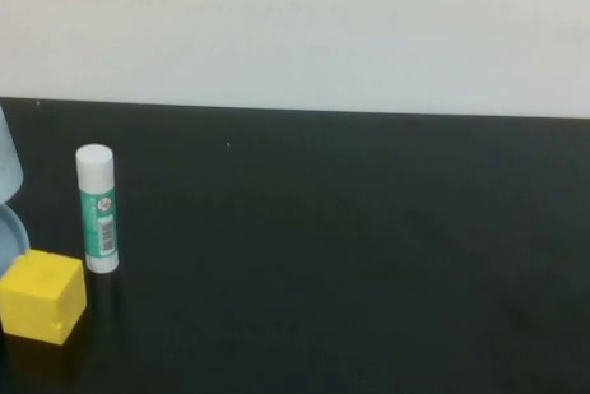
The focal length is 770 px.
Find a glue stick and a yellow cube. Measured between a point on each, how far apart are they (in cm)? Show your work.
Glue stick: at (93, 160), depth ~ 41.0 cm
Yellow cube: at (42, 288), depth ~ 39.0 cm
Difference across the image ~ 7.1 cm
Depth difference = 41.0 - 39.0 = 2.0 cm
Straight-line distance = sqrt(difference across the image**2 + depth difference**2) = sqrt(7.1**2 + 2.0**2) = 7.4 cm
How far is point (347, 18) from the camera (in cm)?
58.6
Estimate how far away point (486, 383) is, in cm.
41.2
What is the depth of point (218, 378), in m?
0.398
